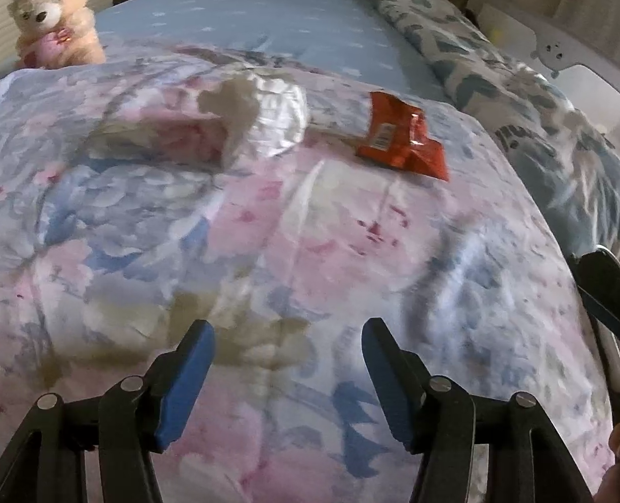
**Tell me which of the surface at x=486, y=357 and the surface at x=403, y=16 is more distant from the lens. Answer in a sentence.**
It's the surface at x=403, y=16.

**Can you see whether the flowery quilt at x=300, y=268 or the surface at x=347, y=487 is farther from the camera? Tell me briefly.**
Probably the flowery quilt at x=300, y=268.

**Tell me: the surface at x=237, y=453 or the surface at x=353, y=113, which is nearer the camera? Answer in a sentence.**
The surface at x=237, y=453 is the nearer one.

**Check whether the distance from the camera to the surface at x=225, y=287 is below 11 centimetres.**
Nope.

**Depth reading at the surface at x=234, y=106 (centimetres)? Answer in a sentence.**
It's roughly 17.3 centimetres from the lens.

